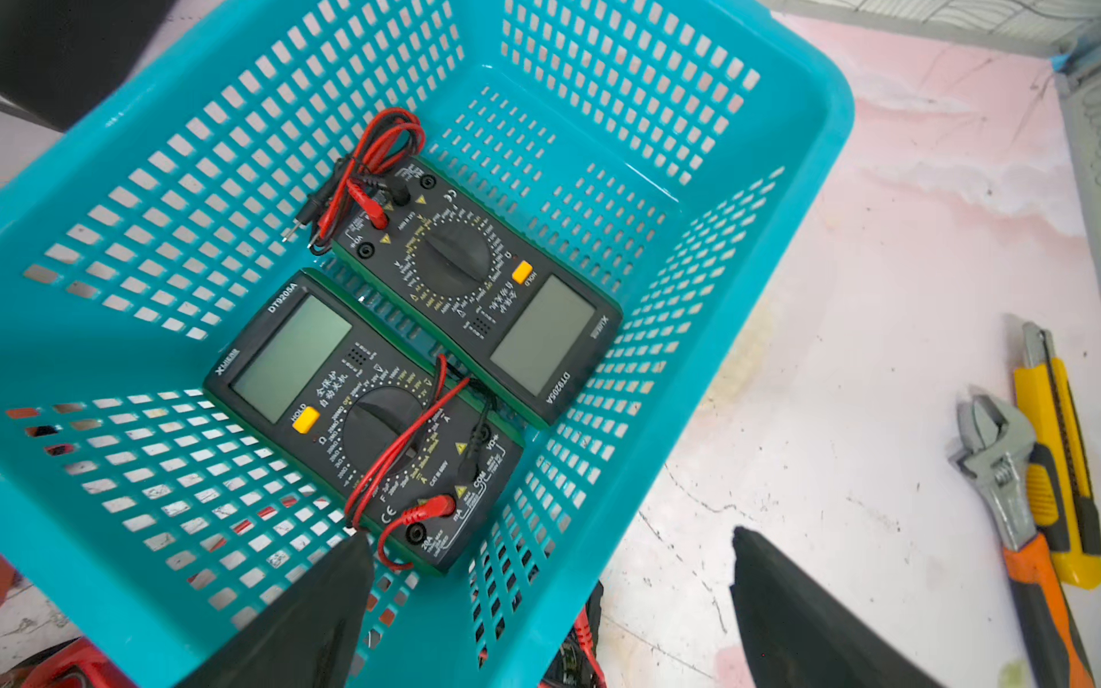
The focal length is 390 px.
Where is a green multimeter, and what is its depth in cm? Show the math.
Location: (514, 313)
Edge pixels: (387, 204), (588, 376)
Size in the image = √((588 - 387)² + (376 - 204)²) = 265 px
Actual size ≈ 15.7 cm
Distance from the camera = focal length × actual size / size in the image = 390 × 15.7 / 265 = 23.1 cm
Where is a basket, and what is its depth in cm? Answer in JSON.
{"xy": [644, 127], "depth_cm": 26.4}
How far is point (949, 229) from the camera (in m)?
0.303
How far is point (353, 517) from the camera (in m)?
0.197
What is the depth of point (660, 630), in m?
0.229
